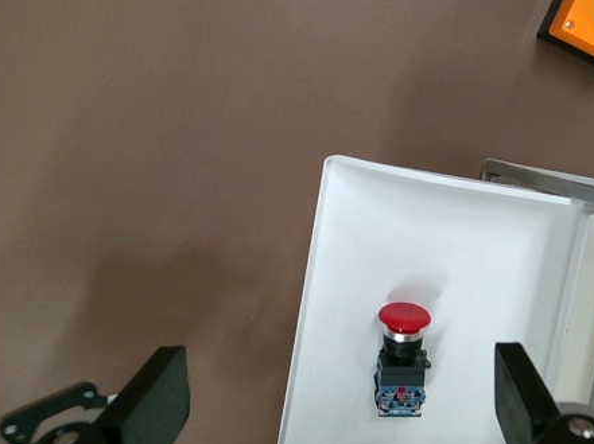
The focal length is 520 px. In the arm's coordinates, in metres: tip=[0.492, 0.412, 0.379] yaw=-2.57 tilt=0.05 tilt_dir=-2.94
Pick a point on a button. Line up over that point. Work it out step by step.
Button: at (403, 355)
Spot straight below the gripper: (344, 203)
Gap right in the image ≈ 0.040 m
Gap up in the image ≈ -0.108 m
Image right, in the arm's axes = (cos(yaw), sin(yaw)) = (cos(-2.57), sin(-2.57)) = (-0.841, -0.541)
Image up, in the arm's axes = (-sin(yaw), cos(yaw)) = (0.541, -0.841)
Move = gap right × image right + gap up × image up = 0.040 × (-0.841, -0.541) + (-0.108) × (0.541, -0.841) = (-0.092, 0.069) m
New position = tip + move = (0.492, 0.412) + (-0.092, 0.069) = (0.400, 0.481) m
Distance to move = √((-0.092)² + 0.069²) = 0.115 m
Lined up before the move (within 0.02 m)? 0.115 ≥ 0.02, so no
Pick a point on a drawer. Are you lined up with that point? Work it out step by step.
Drawer: at (481, 244)
Spot straight below the gripper: (344, 203)
Gap right in the image ≈ 0.105 m
Gap up in the image ≈ -0.035 m
Image right, in the arm's axes = (cos(yaw), sin(yaw)) = (cos(-2.57), sin(-2.57)) = (-0.841, -0.541)
Image up, in the arm's axes = (-sin(yaw), cos(yaw)) = (0.541, -0.841)
Move = gap right × image right + gap up × image up = 0.105 × (-0.841, -0.541) + (-0.035) × (0.541, -0.841) = (-0.107, -0.027) m
New position = tip + move = (0.492, 0.412) + (-0.107, -0.027) = (0.385, 0.385) m
Distance to move = √((-0.107)² + (-0.027)²) = 0.110 m
Lined up (within 0.02 m)? 0.110 ≥ 0.02, so no
